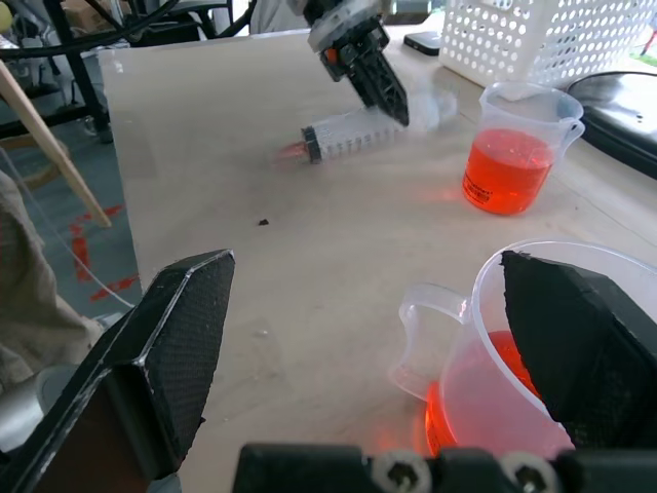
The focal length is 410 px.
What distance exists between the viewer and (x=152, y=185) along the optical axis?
33.9 cm

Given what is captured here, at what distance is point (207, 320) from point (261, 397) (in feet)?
0.47

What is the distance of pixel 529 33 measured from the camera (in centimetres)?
40.6

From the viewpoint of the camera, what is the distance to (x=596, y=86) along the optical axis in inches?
18.45

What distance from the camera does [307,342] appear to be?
234mm

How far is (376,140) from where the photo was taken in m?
0.38

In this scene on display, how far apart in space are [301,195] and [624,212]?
271mm

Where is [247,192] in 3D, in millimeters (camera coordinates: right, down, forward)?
(-62, -44, 335)

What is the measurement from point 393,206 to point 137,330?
11.03 inches

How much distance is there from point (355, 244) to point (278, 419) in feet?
0.45

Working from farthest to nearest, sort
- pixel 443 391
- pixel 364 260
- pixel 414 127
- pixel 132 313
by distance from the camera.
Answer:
1. pixel 414 127
2. pixel 364 260
3. pixel 443 391
4. pixel 132 313

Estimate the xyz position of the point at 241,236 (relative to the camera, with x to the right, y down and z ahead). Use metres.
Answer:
(-0.060, -0.007, 0.298)

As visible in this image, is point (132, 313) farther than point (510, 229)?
No

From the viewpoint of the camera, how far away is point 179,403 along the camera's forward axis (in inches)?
2.65

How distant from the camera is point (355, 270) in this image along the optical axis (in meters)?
0.28

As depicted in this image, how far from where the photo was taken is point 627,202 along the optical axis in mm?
344

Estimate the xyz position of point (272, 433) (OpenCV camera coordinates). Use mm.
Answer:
(-25, 91, 195)

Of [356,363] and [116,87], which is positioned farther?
[116,87]

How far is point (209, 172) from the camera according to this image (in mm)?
354

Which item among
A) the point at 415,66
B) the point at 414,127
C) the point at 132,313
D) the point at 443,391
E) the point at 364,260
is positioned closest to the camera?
the point at 132,313

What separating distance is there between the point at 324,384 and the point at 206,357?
147 millimetres

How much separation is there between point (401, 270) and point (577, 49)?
0.38 metres
